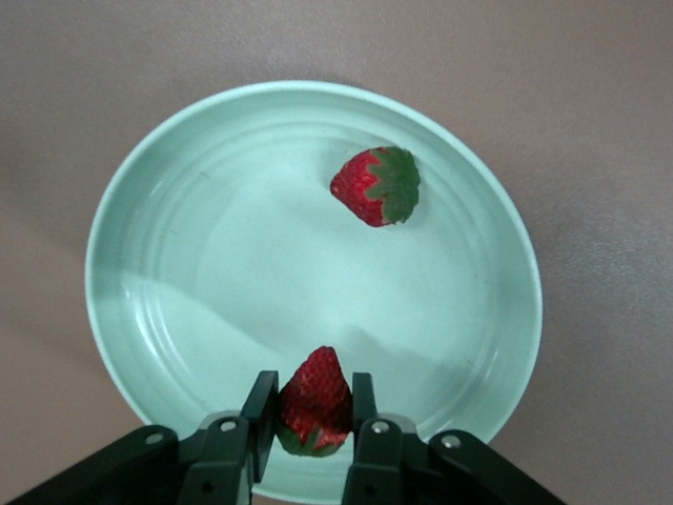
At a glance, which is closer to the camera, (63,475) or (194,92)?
(63,475)

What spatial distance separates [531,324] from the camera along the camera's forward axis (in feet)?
0.540

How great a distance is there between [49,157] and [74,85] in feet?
0.120

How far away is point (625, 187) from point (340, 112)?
121 millimetres

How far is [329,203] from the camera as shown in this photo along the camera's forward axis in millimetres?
176

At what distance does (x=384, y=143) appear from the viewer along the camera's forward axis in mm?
159

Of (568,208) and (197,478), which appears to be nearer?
(197,478)

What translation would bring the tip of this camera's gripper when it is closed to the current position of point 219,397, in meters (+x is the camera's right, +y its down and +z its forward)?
(-0.052, 0.011, 0.047)

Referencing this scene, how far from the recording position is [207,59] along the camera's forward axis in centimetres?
16.9

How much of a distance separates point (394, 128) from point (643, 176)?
4.12 inches

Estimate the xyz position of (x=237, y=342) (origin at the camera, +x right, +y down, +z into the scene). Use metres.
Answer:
(-0.051, 0.043, 0.203)

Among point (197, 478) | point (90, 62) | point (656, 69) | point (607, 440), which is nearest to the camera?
point (197, 478)

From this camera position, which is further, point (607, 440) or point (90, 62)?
point (607, 440)

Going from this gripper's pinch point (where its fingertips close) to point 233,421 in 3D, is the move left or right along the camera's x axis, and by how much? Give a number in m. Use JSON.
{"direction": "left", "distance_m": 0.021}

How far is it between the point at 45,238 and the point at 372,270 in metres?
0.165

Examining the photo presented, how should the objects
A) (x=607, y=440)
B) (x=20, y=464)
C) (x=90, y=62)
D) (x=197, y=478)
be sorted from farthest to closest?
(x=20, y=464)
(x=607, y=440)
(x=90, y=62)
(x=197, y=478)

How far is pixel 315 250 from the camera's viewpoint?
18.4 cm

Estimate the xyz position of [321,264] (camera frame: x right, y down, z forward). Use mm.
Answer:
(-8, 3, 186)

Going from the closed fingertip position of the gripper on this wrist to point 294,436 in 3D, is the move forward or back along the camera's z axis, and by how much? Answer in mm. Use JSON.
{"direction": "back", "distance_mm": 21}

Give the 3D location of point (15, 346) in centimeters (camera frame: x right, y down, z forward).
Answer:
(-18.3, 5.0, 22.7)

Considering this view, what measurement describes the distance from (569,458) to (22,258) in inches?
11.89

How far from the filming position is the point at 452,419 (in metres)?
0.193

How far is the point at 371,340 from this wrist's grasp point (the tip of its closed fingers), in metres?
0.045

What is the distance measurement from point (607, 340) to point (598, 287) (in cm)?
2.7

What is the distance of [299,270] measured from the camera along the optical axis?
0.188m

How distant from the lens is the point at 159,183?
170mm

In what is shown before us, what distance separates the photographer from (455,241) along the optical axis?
17.1 cm
